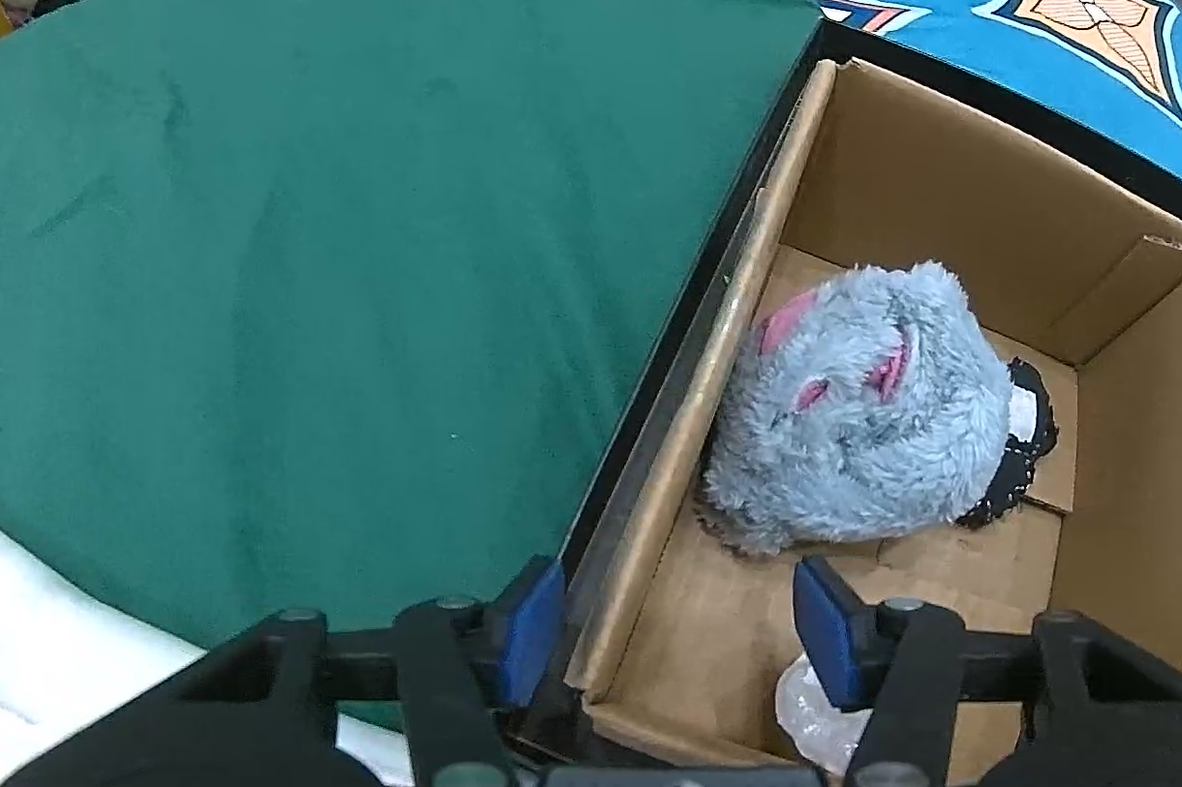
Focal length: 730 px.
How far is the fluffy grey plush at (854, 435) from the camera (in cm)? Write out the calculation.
Physical span ~ 7.0 cm
Edges: (832, 279), (869, 539)
Span in pixels = sqrt((869 - 832)**2 + (539 - 279)**2) = 263 px
Distance = focal length * physical span / span in pixels = 730 * 7.0 / 263 = 19.4 cm
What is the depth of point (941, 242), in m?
0.244
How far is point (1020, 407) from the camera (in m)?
0.232
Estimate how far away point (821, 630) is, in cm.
11.4
